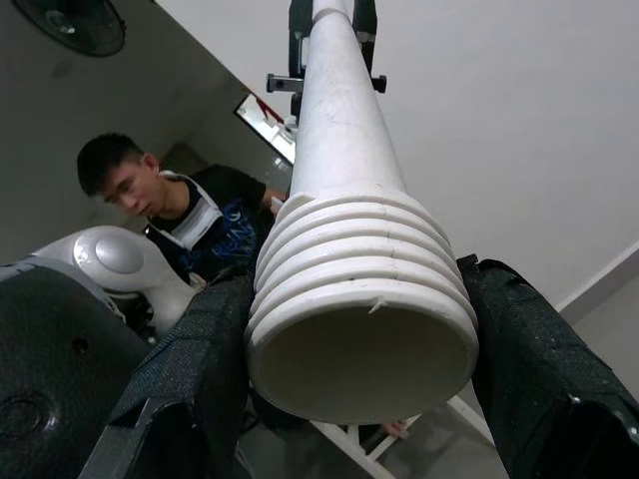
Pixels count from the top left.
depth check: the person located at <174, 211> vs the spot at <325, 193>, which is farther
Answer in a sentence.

That would be the person located at <174, 211>.

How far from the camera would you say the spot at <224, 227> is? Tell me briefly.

Around 1088 millimetres.

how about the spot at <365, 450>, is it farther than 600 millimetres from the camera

Yes.

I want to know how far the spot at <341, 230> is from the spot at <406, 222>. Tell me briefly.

14 millimetres or so.

